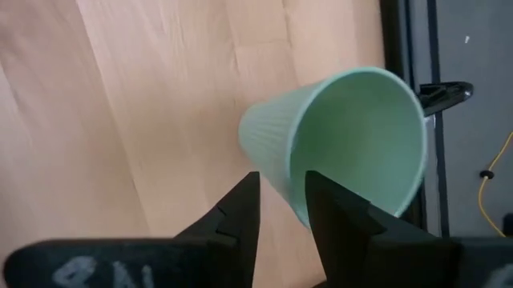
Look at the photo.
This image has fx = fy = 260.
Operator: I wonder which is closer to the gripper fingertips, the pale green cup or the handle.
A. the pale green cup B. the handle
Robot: A. the pale green cup
